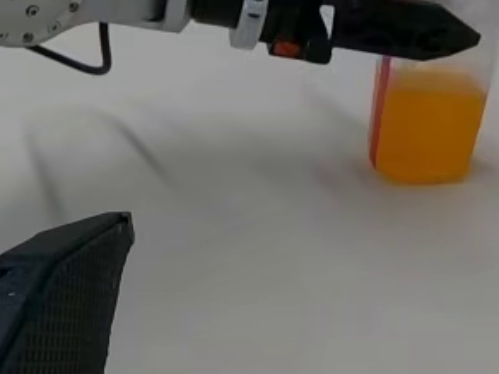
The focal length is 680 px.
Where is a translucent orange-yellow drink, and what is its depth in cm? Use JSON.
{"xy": [426, 110], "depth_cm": 35.1}
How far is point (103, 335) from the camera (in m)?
0.089
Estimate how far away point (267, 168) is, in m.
0.388
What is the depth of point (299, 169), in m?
0.388
